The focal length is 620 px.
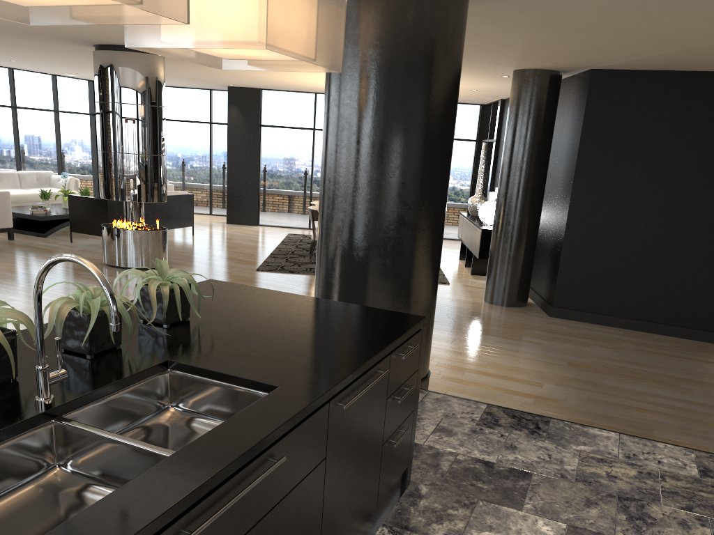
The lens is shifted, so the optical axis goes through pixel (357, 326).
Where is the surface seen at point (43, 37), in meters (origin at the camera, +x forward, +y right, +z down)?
(7.16, -3.65, -3.37)

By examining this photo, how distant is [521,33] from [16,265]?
6.64m

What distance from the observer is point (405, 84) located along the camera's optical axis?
362cm

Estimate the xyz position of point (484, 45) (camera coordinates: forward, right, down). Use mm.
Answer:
(5615, 1161, -2564)

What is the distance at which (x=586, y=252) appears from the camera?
22.8 ft

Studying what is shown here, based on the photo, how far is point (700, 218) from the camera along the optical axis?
6.44 metres

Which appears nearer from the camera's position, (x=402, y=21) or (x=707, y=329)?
(x=402, y=21)

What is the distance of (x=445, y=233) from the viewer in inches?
512

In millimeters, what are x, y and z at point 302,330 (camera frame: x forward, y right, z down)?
(2435, -217, 16)

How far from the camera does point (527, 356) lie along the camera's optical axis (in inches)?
227

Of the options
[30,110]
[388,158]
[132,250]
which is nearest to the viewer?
[388,158]

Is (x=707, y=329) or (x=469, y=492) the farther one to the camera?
(x=707, y=329)

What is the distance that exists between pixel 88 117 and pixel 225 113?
2984 mm

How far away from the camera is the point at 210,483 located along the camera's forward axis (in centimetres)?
135

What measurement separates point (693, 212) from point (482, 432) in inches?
172

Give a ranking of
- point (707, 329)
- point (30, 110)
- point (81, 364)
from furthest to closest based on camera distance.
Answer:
point (30, 110) → point (707, 329) → point (81, 364)

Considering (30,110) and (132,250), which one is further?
(30,110)

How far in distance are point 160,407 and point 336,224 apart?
83.2 inches

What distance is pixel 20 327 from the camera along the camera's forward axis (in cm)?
557

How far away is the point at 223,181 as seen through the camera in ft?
46.0

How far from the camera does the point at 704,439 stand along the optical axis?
4258 millimetres

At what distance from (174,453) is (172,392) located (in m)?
0.64

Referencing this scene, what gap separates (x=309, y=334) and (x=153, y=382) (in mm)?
642
